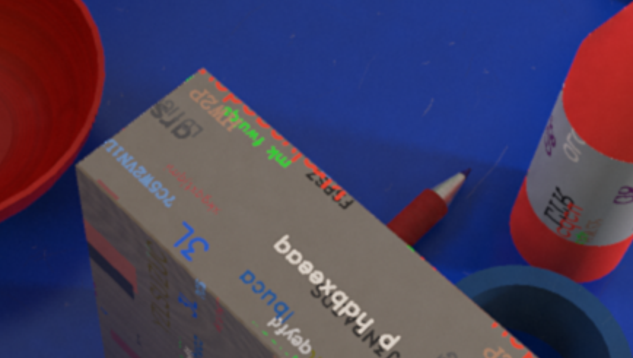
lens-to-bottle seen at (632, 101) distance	531 millimetres
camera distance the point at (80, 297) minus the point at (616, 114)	95 millimetres
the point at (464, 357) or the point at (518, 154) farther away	The point at (518, 154)
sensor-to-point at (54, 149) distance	652 millimetres
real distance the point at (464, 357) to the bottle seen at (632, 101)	163 millimetres
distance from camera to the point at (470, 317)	428 millimetres
